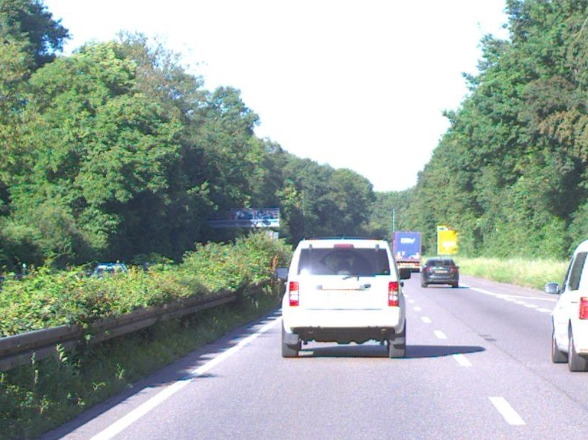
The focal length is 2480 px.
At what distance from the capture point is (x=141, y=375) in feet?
88.3

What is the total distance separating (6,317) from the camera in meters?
24.1

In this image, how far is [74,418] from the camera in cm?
2182

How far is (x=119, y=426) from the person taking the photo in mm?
21875

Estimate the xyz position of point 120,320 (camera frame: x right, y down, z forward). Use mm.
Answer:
(-1992, 1158, 28626)

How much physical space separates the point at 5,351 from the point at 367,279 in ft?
48.1

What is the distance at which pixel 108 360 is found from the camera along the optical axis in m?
27.9

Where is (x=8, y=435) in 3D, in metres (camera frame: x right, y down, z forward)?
(-2.25, 1.68, 19.58)

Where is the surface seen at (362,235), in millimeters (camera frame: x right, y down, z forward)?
(987, 225, 35568)

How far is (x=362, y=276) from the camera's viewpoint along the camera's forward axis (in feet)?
115

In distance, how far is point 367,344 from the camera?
3598cm

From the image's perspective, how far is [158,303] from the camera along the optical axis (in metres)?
33.5

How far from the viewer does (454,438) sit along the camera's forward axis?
2097 cm
